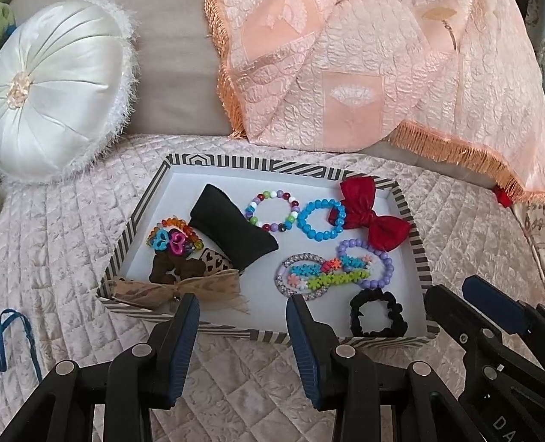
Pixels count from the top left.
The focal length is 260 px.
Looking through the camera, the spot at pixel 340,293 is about 26.1 centimetres away.
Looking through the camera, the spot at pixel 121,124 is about 34.9 centimetres away.
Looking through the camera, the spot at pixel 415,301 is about 25.1 centimetres away.
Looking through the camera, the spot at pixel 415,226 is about 29.2 centimetres away.
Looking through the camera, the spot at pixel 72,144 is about 31.5 centimetres away.
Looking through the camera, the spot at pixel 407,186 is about 41.1 centimetres away.
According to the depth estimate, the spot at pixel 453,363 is 21.1 centimetres from the camera.
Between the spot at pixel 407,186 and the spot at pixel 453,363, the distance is 29.2 centimetres.
